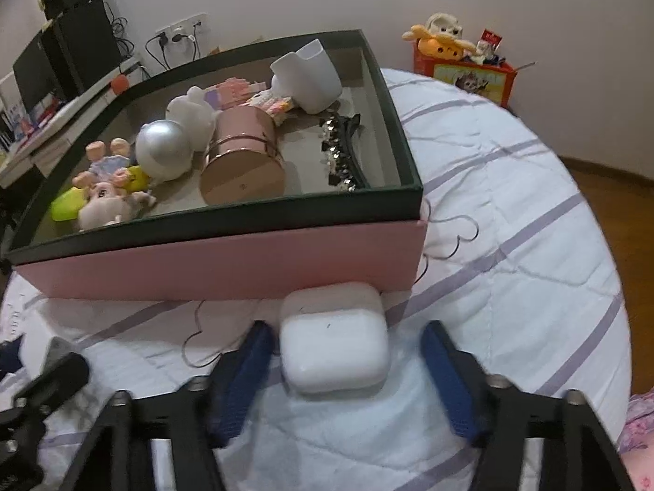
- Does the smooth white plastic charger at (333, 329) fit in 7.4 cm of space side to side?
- Yes
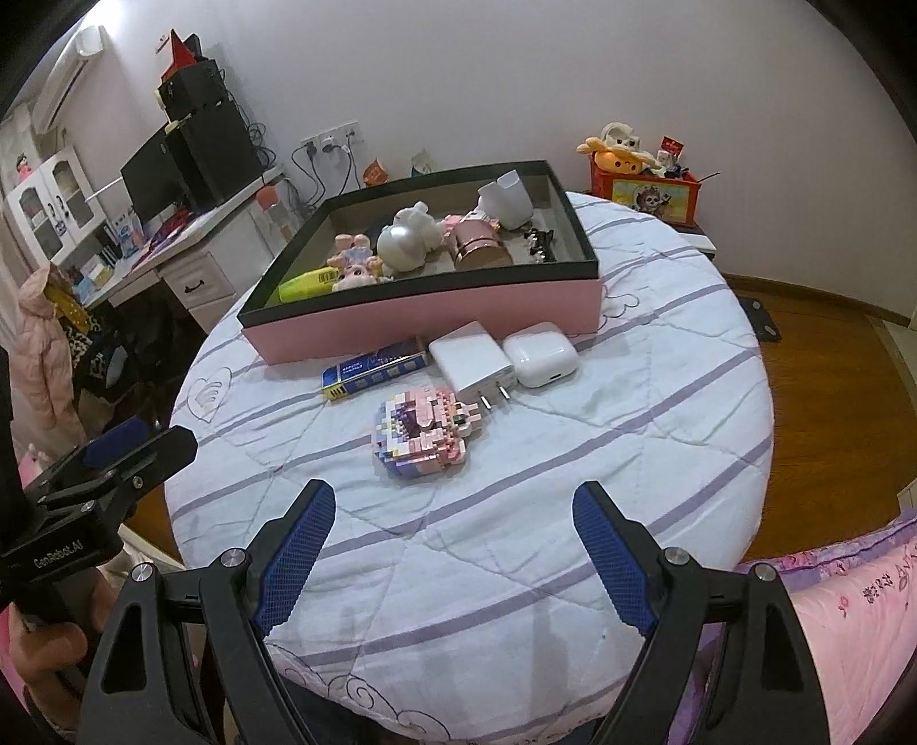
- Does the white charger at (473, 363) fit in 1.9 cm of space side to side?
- No
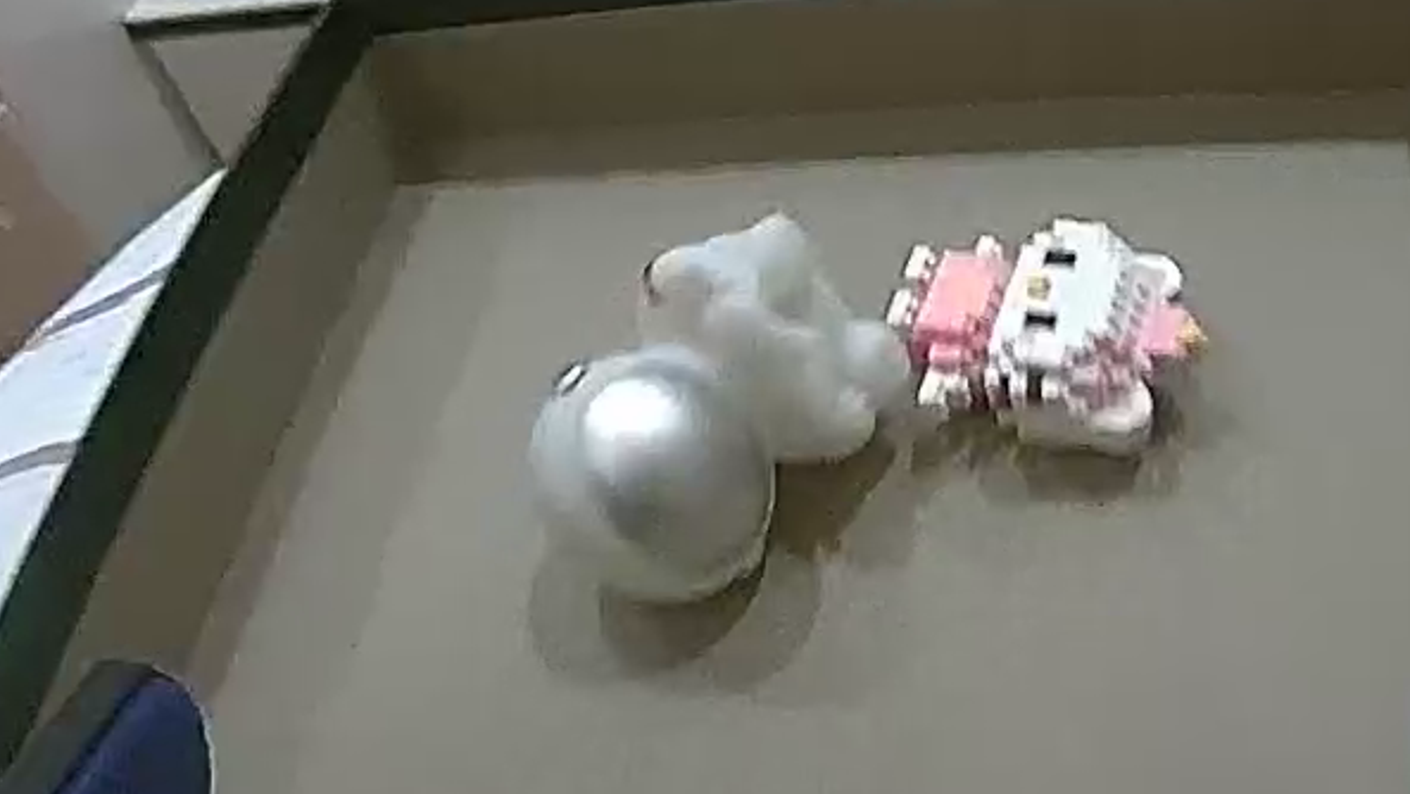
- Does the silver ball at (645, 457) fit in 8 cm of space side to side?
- Yes
